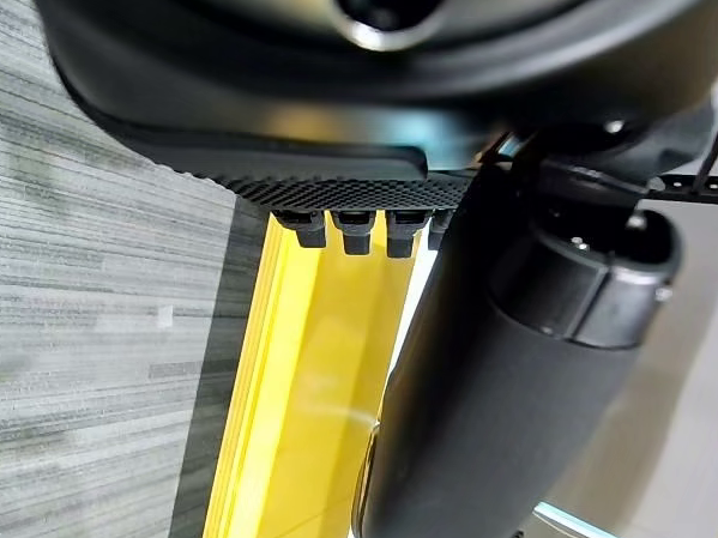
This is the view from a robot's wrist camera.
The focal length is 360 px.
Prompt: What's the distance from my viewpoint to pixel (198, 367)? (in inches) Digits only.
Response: 31.6

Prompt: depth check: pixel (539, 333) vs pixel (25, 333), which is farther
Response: pixel (25, 333)

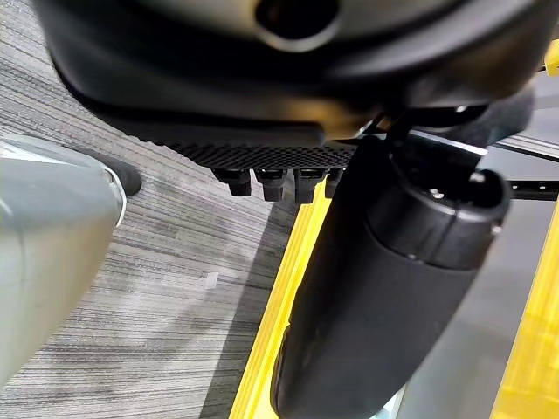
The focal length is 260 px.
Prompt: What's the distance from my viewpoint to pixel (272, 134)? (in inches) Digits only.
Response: 2.6

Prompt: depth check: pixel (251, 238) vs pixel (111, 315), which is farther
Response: pixel (251, 238)

